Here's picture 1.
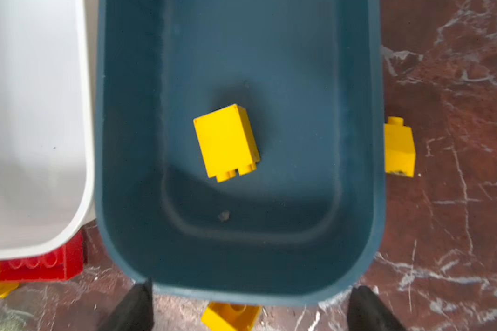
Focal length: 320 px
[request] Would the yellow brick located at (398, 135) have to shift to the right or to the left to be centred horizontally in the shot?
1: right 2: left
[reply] 2
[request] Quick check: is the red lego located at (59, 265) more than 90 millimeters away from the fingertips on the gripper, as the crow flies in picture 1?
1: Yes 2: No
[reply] 1
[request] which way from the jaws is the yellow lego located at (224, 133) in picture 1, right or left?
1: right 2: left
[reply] 2
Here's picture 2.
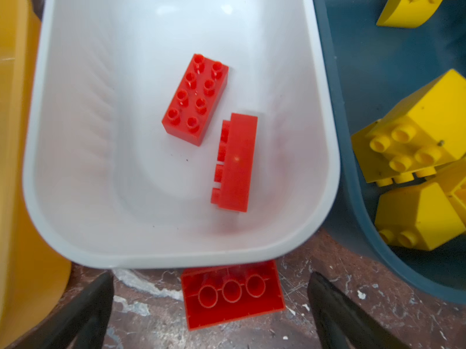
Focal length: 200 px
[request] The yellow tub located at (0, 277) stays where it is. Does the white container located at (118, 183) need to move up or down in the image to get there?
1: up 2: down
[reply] 2
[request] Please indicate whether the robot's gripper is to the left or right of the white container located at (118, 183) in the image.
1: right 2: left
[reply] 1
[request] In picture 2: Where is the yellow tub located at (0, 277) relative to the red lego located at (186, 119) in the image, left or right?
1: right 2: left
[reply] 2
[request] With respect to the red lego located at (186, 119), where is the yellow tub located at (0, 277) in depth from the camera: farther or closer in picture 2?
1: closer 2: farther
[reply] 1
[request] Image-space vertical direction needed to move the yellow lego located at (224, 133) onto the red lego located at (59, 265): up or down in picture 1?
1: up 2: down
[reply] 2
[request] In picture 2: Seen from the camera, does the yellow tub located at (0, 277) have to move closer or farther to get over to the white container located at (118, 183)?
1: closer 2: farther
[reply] 2
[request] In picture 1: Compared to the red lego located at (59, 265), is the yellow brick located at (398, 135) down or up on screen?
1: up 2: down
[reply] 1
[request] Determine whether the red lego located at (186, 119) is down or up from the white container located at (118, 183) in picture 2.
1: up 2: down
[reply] 1
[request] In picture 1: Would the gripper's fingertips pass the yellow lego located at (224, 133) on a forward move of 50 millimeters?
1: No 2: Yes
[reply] 1
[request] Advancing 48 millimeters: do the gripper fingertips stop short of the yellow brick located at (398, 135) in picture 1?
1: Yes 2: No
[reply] 1
